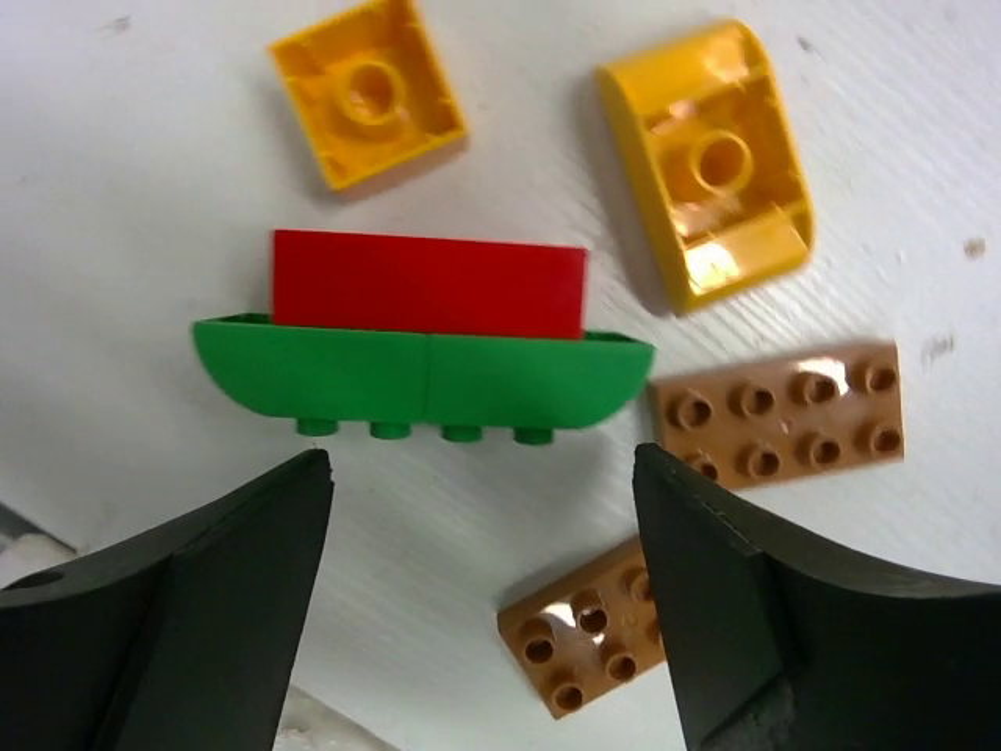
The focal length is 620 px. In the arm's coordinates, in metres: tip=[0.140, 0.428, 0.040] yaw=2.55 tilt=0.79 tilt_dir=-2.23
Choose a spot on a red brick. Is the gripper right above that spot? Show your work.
Red brick: at (430, 283)
Going straight down, the gripper lands at: (480, 449)
Gap right in the picture ≈ -0.010 m
Gap up in the picture ≈ 0.040 m
Picture right, in the arm's axes = (cos(yaw), sin(yaw)) = (cos(2.55), sin(2.55)) = (-0.830, 0.558)
Picture up, in the arm's axes = (-sin(yaw), cos(yaw)) = (-0.558, -0.830)
Move = gap right * picture right + gap up * picture up = -0.010 * (-0.830, 0.558) + 0.040 * (-0.558, -0.830) = (-0.014, -0.039) m
Goal = tip + move = (0.140, 0.428) + (-0.014, -0.039) = (0.126, 0.389) m
Length of the move = sqrt((-0.014)^2 + (-0.039)^2) = 0.041 m
Lined up (within 0.02 m)? 0.041 >= 0.02, so no
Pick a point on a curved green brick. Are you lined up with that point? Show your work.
Curved green brick: at (421, 373)
Going straight down, the gripper lands at: (480, 449)
Gap right in the picture ≈ -0.013 m
Gap up in the picture ≈ 0.023 m
Picture right, in the arm's axes = (cos(yaw), sin(yaw)) = (cos(2.55), sin(2.55)) = (-0.830, 0.558)
Picture up, in the arm's axes = (-sin(yaw), cos(yaw)) = (-0.558, -0.830)
Move = gap right * picture right + gap up * picture up = -0.013 * (-0.830, 0.558) + 0.023 * (-0.558, -0.830) = (-0.002, -0.026) m
Goal = tip + move = (0.140, 0.428) + (-0.002, -0.026) = (0.138, 0.402) m
Length of the move = sqrt((-0.002)^2 + (-0.026)^2) = 0.026 m
Lined up (within 0.02 m)? 0.026 >= 0.02, so no
